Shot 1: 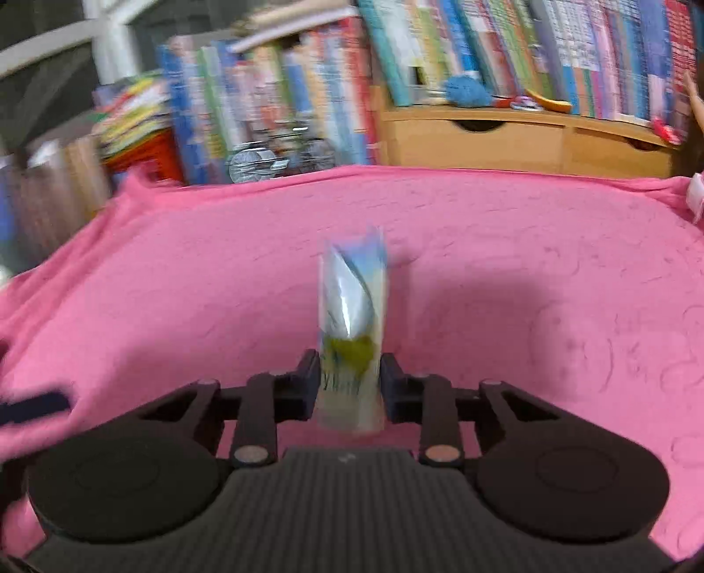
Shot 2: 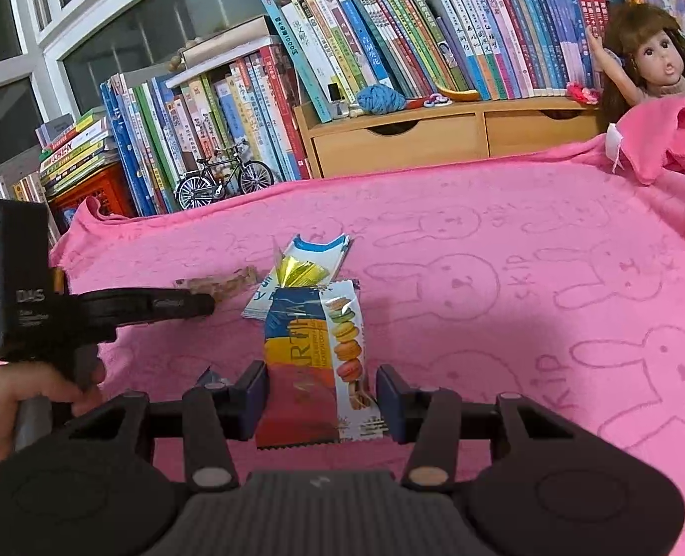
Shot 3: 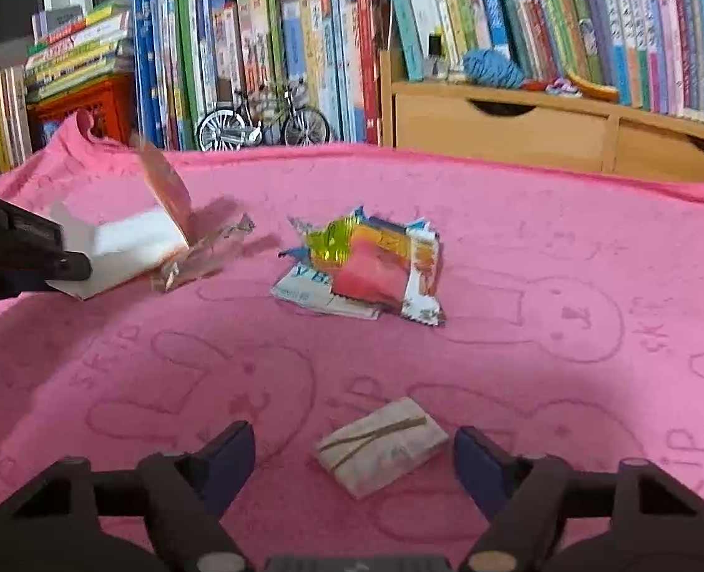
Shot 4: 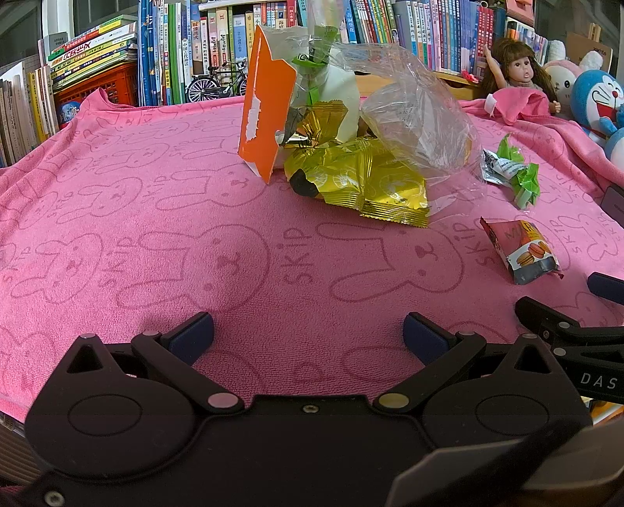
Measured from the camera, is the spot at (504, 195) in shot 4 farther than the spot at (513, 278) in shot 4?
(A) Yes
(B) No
(A)
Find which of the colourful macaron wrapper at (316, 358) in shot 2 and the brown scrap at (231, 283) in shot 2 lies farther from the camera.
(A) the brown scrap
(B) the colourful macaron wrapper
(A)
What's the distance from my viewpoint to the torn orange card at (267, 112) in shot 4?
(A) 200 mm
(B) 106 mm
(A)
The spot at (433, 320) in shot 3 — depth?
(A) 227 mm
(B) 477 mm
(A)
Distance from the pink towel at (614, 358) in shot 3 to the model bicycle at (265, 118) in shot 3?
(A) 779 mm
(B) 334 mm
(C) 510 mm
(C)
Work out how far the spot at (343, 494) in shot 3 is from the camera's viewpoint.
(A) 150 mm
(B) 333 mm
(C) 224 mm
(A)
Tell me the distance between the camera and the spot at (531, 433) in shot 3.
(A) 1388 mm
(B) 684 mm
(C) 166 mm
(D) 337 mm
(C)
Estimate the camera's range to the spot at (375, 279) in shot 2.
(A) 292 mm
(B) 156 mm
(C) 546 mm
(A)
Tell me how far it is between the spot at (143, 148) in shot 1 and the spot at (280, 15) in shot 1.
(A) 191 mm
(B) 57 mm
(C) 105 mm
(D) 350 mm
(D)
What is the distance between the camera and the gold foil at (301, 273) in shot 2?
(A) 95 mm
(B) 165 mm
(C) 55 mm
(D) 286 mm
(D)
